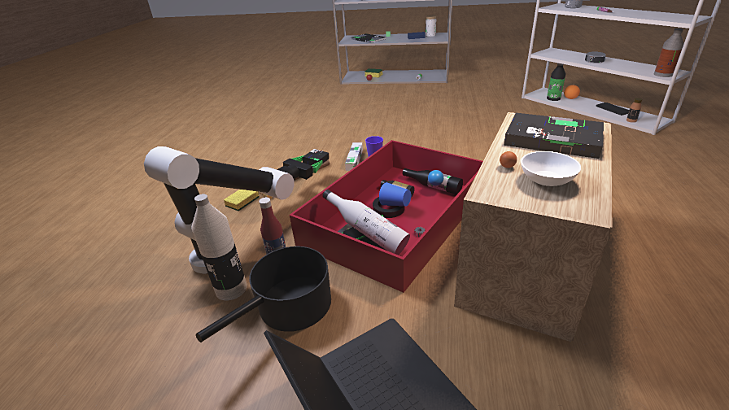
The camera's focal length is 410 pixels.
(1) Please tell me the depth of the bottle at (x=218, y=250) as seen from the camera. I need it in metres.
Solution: 1.04
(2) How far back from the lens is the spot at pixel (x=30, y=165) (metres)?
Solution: 1.93
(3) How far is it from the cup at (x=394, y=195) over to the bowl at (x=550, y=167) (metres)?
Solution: 0.54
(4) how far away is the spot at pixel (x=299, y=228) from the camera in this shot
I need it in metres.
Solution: 1.26
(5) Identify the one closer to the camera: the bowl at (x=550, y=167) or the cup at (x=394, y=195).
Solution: bowl
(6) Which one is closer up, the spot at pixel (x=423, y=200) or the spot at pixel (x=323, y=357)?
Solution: spot at pixel (x=323, y=357)
